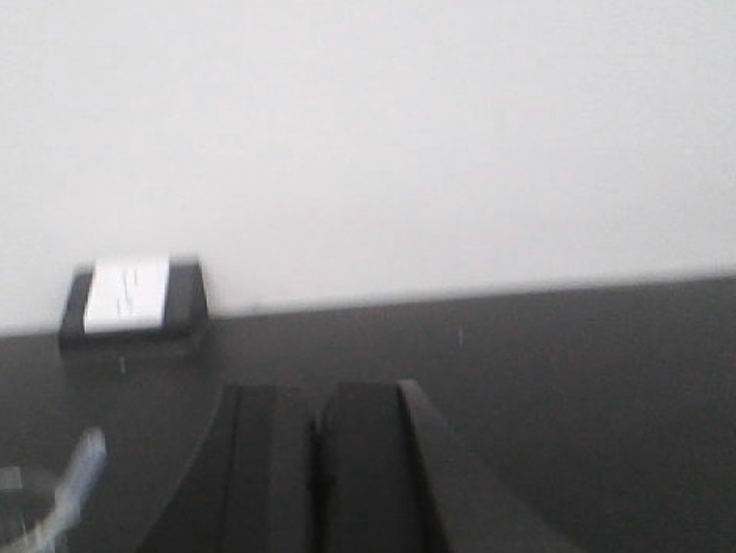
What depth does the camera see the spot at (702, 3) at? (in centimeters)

81.3 centimeters.

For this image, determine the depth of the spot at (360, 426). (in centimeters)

10.6 centimeters.

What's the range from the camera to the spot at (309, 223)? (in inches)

34.9 inches.

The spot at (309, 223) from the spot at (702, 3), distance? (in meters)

0.472 meters.

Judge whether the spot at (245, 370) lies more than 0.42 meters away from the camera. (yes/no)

Yes.

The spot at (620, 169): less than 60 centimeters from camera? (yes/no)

No.

